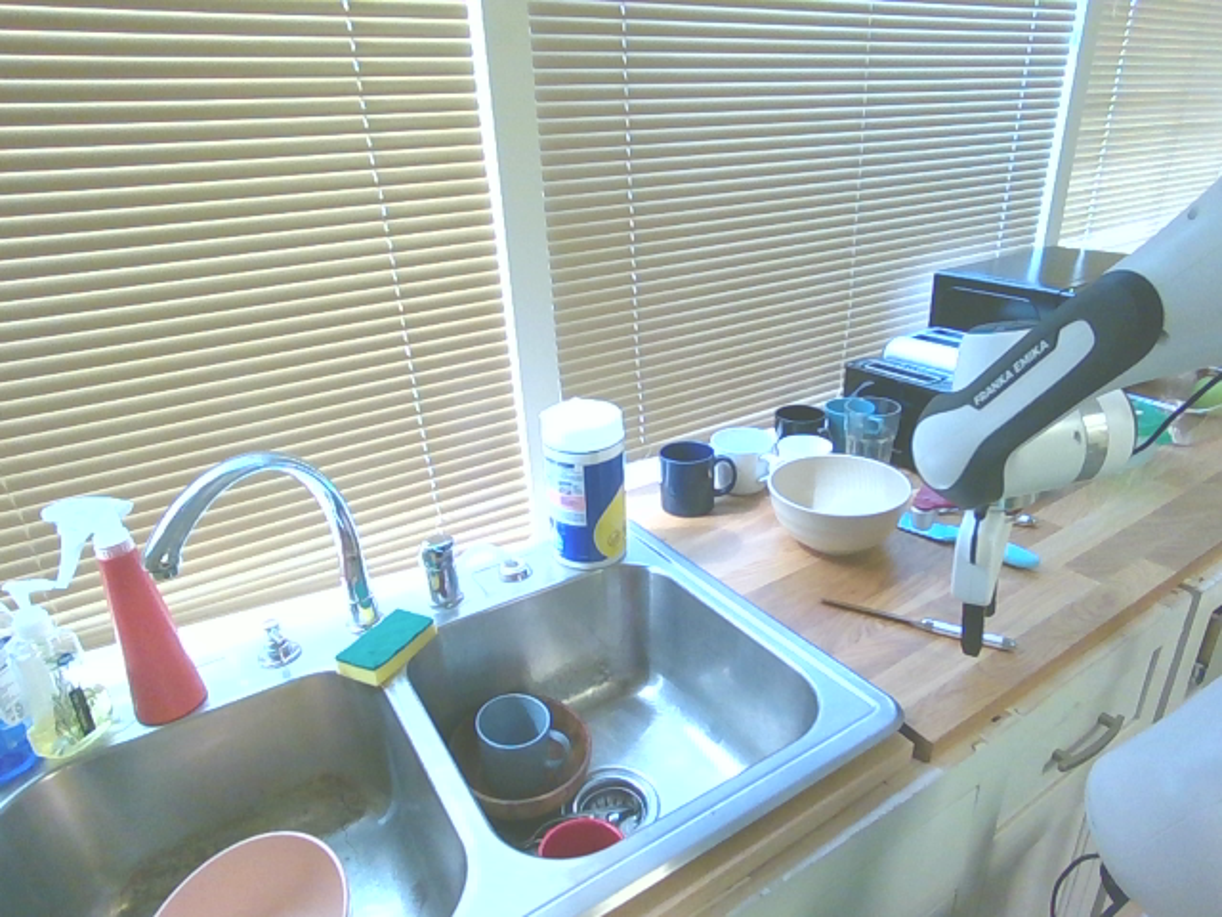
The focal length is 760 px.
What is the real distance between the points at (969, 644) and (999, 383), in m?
0.357
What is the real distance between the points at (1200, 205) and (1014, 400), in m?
0.159
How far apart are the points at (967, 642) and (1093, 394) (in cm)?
37.7
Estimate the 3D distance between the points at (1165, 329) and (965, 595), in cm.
34.0
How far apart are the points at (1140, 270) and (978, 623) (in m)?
0.424
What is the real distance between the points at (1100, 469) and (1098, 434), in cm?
3.3
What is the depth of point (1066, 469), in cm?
61.5
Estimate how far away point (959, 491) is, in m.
0.620
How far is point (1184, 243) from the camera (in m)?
0.447
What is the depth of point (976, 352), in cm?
69.7
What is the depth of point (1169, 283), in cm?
45.2
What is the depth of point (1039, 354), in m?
0.524
